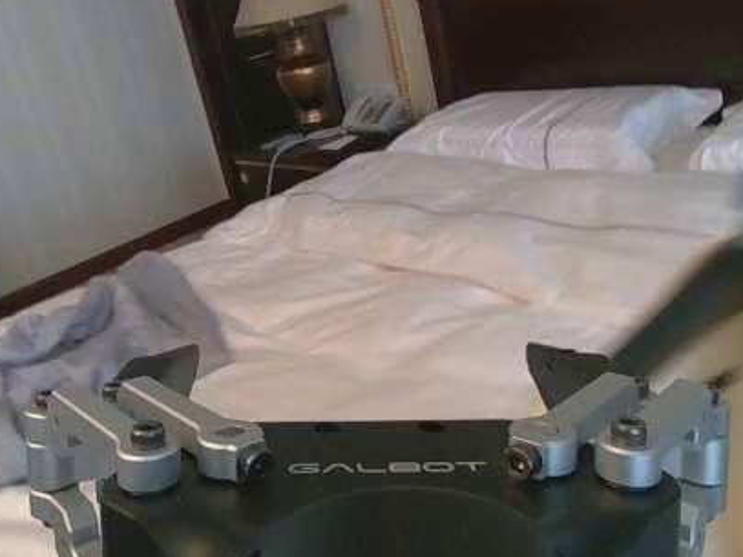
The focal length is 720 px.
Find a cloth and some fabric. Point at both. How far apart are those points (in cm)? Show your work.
Cloth: pixel (143, 311), depth ≈ 123.0 cm
Fabric: pixel (588, 128), depth ≈ 173.8 cm
Offset in the image plane ≈ 101.4 cm
Depth offset = 173.8 - 123.0 = 50.8 cm
Straight-line distance = sqrt(offset in the image plane^2 + depth offset^2) = sqrt(101.4^2 + 50.8^2) = 113.4 cm
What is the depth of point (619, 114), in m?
1.758
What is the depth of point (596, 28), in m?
2.022
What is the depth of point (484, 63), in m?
2.356
